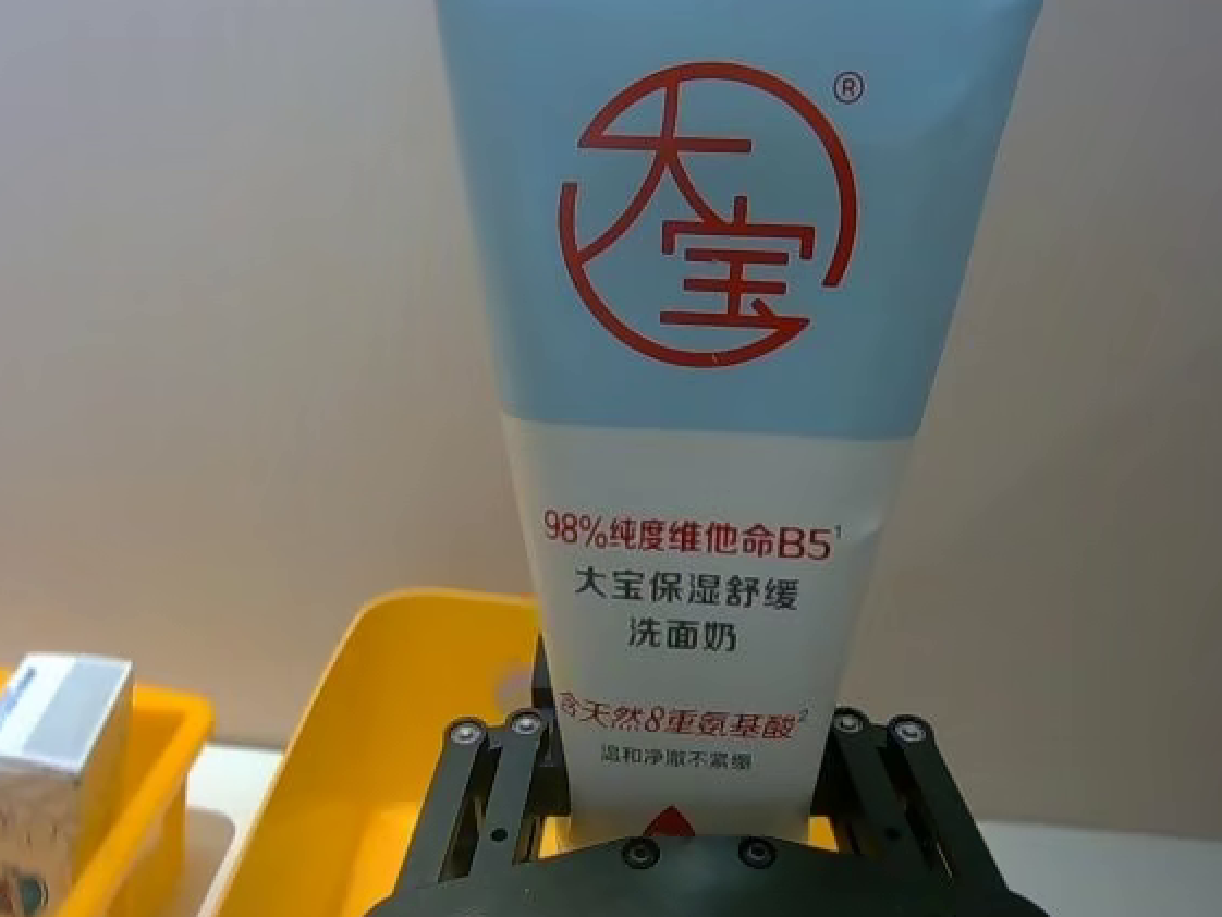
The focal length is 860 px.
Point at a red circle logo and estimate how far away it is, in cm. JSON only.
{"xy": [735, 249], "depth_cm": 8.5}
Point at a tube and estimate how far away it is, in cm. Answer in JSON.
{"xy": [728, 162], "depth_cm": 8.1}
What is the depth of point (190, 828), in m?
0.378
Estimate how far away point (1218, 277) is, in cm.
39.2
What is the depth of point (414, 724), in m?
0.390
